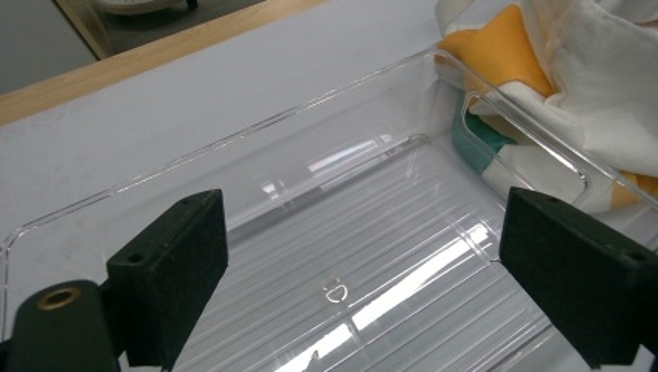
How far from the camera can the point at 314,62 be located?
13.51 inches

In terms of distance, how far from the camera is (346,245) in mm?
225

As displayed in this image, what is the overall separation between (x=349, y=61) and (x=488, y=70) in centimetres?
16.2

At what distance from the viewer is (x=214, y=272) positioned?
91 mm

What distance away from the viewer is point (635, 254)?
0.201 feet

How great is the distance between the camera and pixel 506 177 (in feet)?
0.735

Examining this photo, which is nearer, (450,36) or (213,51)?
(450,36)

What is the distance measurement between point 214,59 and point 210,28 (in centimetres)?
10.6

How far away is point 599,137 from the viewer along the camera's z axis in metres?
0.193

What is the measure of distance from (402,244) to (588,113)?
5.36 inches

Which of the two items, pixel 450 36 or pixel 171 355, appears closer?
pixel 171 355

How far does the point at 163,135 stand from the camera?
300 mm

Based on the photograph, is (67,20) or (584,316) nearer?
(584,316)

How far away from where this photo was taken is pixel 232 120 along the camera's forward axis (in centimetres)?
30.4

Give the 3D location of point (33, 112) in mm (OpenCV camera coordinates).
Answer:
(-313, -78, 353)

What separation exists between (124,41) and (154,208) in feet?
5.508

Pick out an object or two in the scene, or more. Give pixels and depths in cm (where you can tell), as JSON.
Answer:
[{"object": "ribbed clear plastic tray floor", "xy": [357, 256]}, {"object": "white bag", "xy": [596, 86], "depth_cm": 19.0}]

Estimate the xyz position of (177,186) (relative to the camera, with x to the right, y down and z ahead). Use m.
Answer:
(-0.120, 0.001, 0.266)
